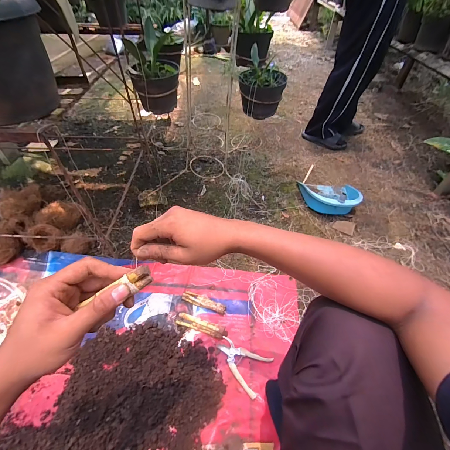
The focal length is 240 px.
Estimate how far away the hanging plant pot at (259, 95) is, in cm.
76.3
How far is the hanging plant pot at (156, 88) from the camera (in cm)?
74.1
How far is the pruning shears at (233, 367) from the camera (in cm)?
65.9
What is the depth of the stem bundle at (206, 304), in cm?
76.3
